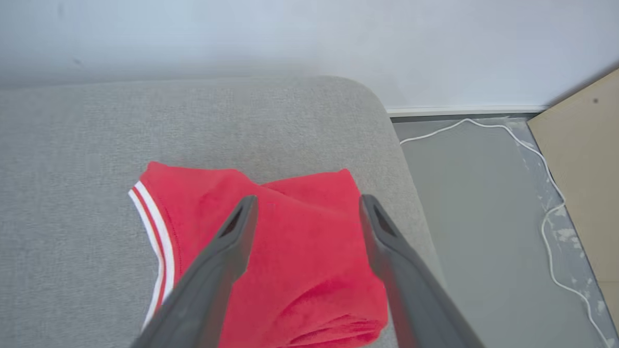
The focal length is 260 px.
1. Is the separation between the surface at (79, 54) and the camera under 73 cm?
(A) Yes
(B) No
(A) Yes
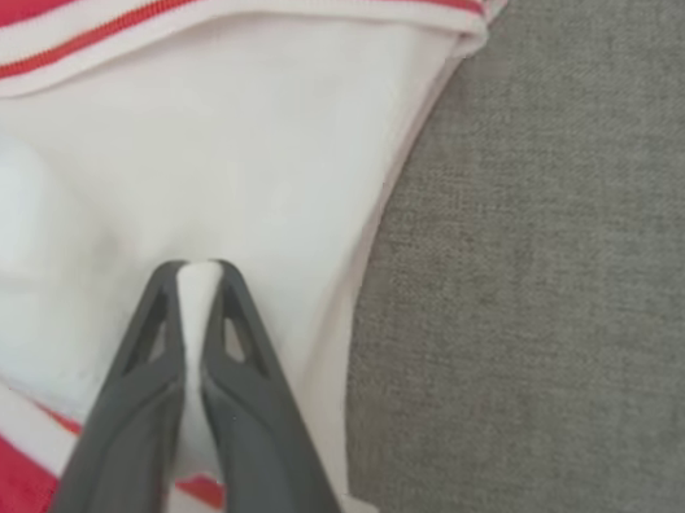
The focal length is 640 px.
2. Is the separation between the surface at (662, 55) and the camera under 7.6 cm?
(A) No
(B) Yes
(A) No
